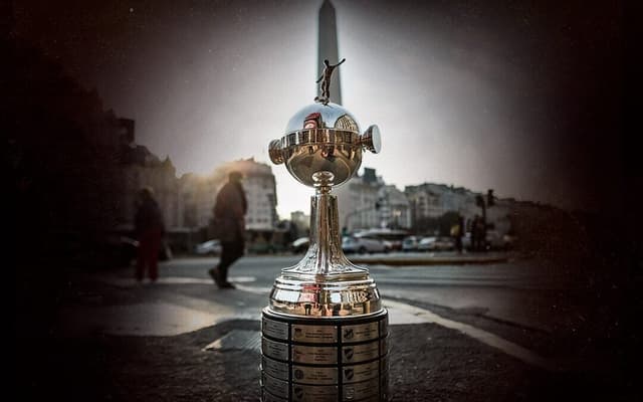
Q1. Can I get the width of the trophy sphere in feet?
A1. Approx. 1 ft.

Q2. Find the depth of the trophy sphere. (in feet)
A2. Approx. 4 ft.

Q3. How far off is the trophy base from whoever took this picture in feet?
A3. Approx. 4 ft.

